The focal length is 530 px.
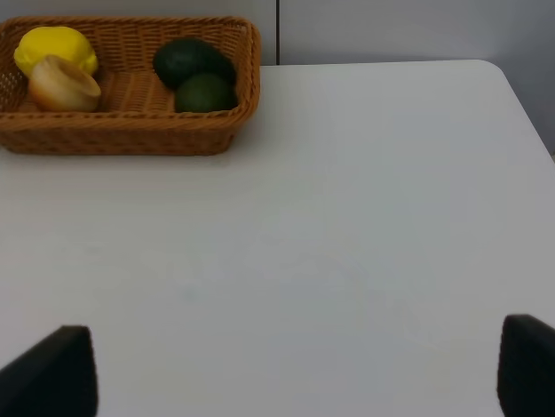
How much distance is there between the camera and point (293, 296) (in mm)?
443

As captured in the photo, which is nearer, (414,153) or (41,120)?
(41,120)

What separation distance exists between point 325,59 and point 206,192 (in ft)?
0.943

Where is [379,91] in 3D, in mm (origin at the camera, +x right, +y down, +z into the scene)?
(122, -140, 643)

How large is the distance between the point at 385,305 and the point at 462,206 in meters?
0.141

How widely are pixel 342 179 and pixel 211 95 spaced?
155 mm

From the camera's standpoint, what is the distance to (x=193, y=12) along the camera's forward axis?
657mm

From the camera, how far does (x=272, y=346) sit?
0.412 metres

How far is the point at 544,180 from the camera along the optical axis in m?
0.534

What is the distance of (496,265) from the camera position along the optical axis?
0.463 meters

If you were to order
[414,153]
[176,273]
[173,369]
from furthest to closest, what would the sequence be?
[414,153] → [176,273] → [173,369]

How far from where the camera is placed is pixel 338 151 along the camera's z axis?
1.864 feet

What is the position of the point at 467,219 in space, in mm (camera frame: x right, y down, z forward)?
(177, 10, 500)

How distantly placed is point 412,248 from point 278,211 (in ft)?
0.420

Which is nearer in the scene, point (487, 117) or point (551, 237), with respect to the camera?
point (551, 237)

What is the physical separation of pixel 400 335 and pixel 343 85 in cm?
34.2

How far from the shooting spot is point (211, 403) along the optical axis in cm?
38.1

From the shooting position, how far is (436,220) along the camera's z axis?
498 mm

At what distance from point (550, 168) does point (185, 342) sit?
398 millimetres

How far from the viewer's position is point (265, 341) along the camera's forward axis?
0.414 metres

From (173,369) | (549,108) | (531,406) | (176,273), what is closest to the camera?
(531,406)

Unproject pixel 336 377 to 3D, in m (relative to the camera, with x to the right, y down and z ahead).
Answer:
(0.044, 0.124, 0.394)
